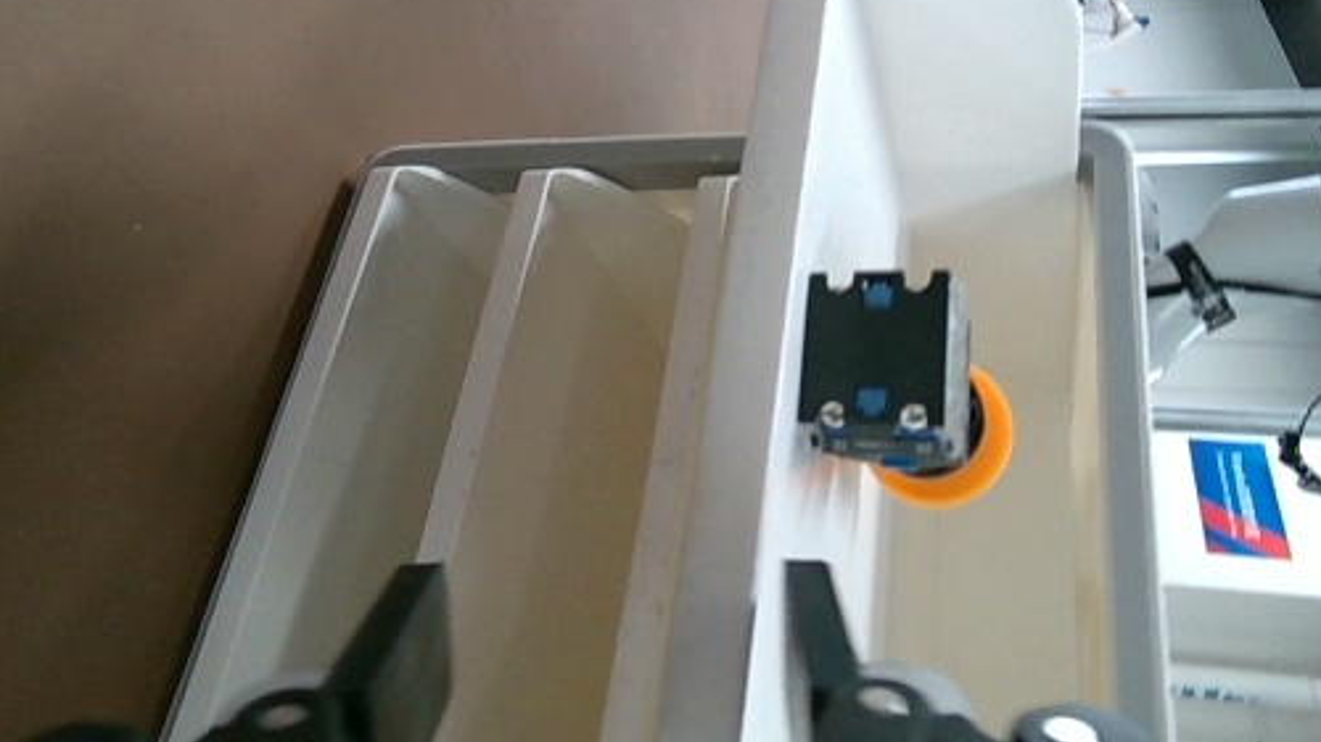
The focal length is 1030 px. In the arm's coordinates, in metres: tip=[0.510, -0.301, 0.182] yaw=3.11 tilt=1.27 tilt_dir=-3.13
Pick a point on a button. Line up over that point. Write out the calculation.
Button: pixel (899, 389)
Spot straight below the gripper: (617, 612)
Offset right in the image ~ 0.056 m
Offset up in the image ~ 0.027 m
Image right, in the arm's axes = (cos(yaw), sin(yaw)) = (cos(3.11), sin(3.11)) = (-1.000, 0.032)
Image up, in the arm's axes = (-sin(yaw), cos(yaw)) = (-0.032, -1.000)
Move = offset right * image right + offset up * image up = 0.056 * (-1.000, 0.032) + 0.027 * (-0.032, -1.000) = (-0.057, -0.025) m
New position = tip + move = (0.510, -0.301) + (-0.057, -0.025) = (0.453, -0.326) m
Distance to move = sqrt((-0.057)**2 + (-0.025)**2) = 0.062 m
Lined up before the move (within 0.02 m)? 0.062 >= 0.02, so no
